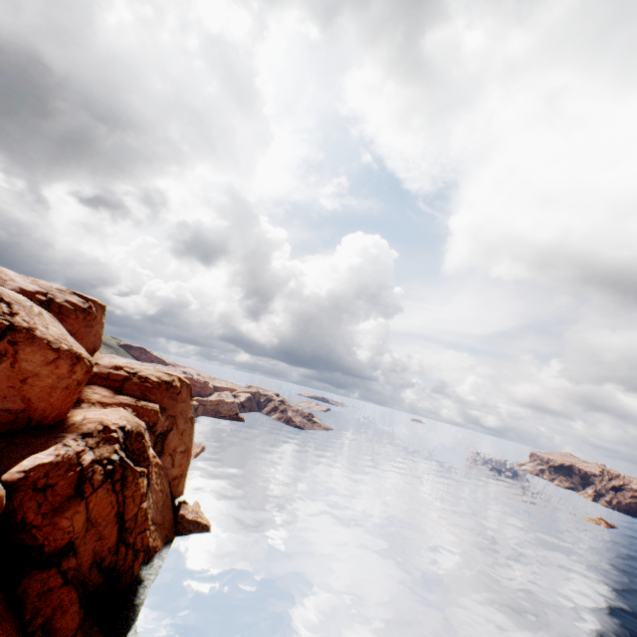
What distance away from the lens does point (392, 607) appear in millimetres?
39781

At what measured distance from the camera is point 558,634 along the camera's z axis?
42.6 meters

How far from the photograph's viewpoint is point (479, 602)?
45.3m

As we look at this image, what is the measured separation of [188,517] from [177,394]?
62.1 feet

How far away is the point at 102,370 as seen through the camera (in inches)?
1848

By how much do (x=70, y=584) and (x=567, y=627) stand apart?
203ft

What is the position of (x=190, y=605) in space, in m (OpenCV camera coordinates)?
(-13.06, 29.33, 32.53)

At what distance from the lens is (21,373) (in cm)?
2927

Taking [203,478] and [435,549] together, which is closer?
[435,549]

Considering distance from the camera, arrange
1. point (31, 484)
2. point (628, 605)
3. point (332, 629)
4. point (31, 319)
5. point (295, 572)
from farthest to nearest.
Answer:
point (628, 605) → point (295, 572) → point (332, 629) → point (31, 319) → point (31, 484)

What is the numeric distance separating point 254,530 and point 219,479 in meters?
19.5

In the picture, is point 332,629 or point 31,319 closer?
point 31,319

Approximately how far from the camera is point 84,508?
27062 millimetres

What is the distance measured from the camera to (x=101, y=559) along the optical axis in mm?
29234

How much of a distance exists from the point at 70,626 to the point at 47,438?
1451 centimetres

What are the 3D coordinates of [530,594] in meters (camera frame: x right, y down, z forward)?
(33.72, 44.04, 50.78)

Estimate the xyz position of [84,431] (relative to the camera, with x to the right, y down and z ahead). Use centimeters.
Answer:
(-2279, 1098, 3097)

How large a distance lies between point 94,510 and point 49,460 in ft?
20.7

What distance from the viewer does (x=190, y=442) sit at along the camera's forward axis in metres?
56.4

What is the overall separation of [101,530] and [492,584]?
57.4 meters

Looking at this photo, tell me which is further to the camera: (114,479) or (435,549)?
(435,549)

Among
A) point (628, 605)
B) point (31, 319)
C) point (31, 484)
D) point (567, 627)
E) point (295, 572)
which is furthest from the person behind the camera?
point (628, 605)

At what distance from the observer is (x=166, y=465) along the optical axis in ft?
166
